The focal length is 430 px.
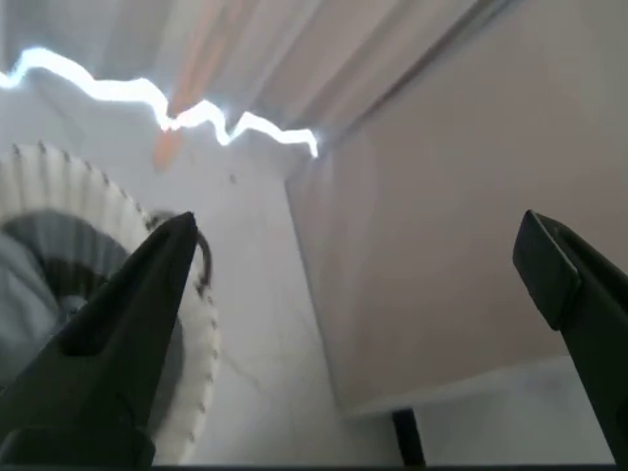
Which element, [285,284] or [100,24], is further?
[285,284]

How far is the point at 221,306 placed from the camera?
120.2 cm

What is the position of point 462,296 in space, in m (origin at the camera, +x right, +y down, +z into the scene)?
(0.358, 0.146, 0.997)

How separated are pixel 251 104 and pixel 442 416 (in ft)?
3.696

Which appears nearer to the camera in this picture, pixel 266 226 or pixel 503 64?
pixel 503 64

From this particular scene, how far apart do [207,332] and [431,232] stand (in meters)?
0.646

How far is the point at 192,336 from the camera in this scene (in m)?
0.734

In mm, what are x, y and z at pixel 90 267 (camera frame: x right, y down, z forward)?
(-464, 67, 886)

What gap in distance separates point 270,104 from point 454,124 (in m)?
0.651

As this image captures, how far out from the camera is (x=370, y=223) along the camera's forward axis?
1.234 metres

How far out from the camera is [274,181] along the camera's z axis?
1.526m

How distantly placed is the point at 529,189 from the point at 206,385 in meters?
0.760

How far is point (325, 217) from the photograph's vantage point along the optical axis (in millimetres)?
1380

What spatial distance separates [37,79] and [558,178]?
1.342 meters

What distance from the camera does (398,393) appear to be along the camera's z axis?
1.104 m

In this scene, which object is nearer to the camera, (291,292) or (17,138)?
(17,138)

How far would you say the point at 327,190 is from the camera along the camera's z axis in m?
1.390

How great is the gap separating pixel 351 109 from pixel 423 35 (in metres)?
0.361

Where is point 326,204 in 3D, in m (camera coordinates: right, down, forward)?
(0.043, -0.101, 1.385)

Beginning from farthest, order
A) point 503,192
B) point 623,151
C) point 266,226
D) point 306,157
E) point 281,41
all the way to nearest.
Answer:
point 306,157, point 266,226, point 281,41, point 503,192, point 623,151

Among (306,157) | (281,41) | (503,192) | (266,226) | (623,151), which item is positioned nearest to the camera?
(623,151)

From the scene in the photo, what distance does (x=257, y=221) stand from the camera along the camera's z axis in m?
1.405

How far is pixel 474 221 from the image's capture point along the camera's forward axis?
994 mm
